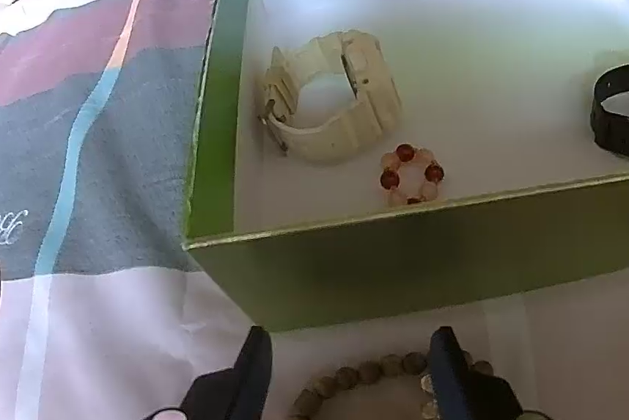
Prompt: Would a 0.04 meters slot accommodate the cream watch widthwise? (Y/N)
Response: N

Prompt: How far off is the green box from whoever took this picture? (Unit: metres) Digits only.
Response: 0.119

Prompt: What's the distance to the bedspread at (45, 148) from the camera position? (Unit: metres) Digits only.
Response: 0.236

